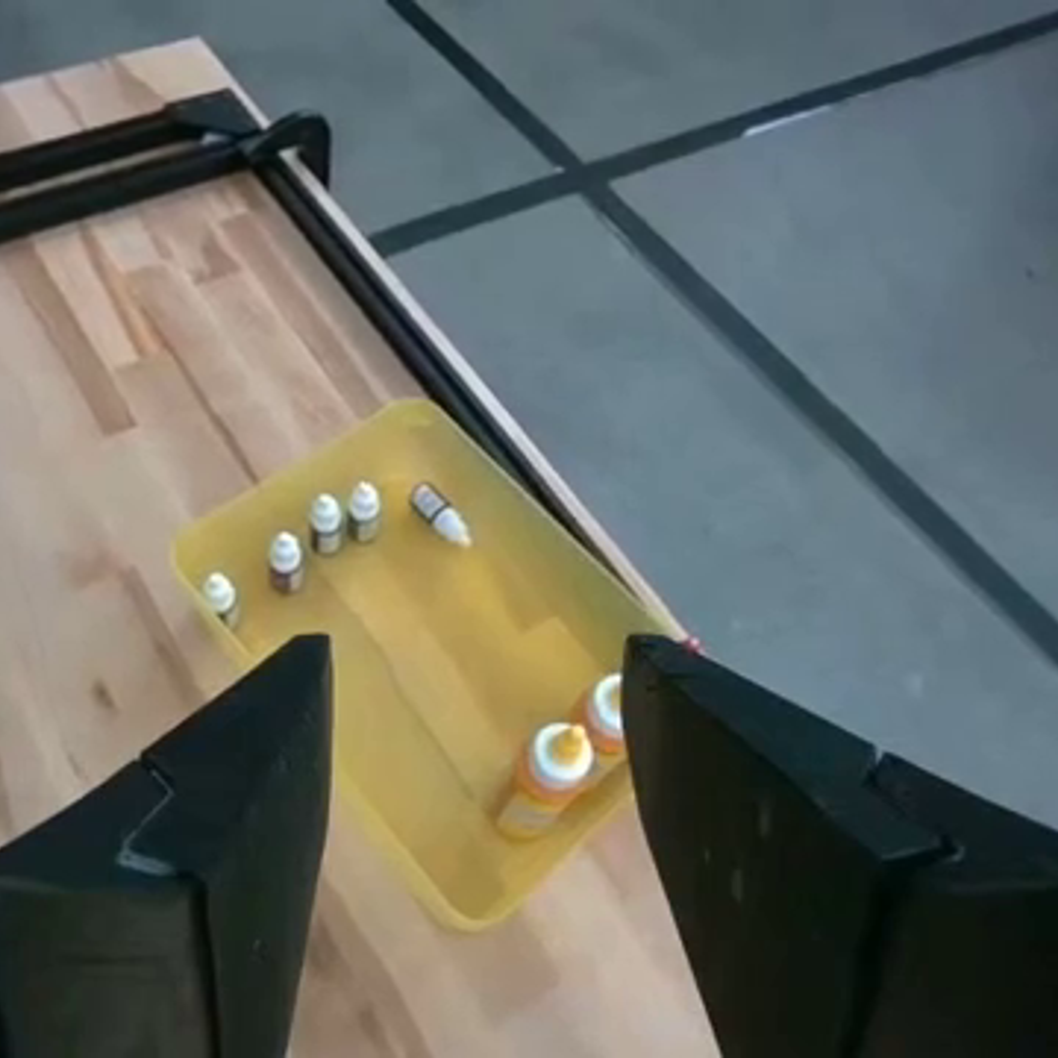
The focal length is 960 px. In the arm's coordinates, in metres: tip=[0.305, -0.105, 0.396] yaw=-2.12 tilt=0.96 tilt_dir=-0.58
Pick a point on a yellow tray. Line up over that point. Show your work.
Yellow tray: pixel (442, 692)
Where the gripper would land: (382, 1055)
Offset right in the picture ≈ 0.031 m
Offset up in the picture ≈ 0.184 m
Picture right, in the arm's axes = (cos(yaw), sin(yaw)) = (cos(-2.12), sin(-2.12)) = (-0.522, -0.853)
Picture up, in the arm's axes = (-sin(yaw), cos(yaw)) = (0.853, -0.522)
Move = offset right × picture right + offset up × picture up = 0.031 × (-0.522, -0.853) + 0.184 × (0.853, -0.522) = (0.141, -0.122) m
Goal = tip + move = (0.305, -0.105) + (0.141, -0.122) = (0.446, -0.227) m
Length of the move = √(0.141² + (-0.122)²) = 0.186 m
Lined up before moving (within 0.02 m)? 0.186 ≥ 0.02, so no
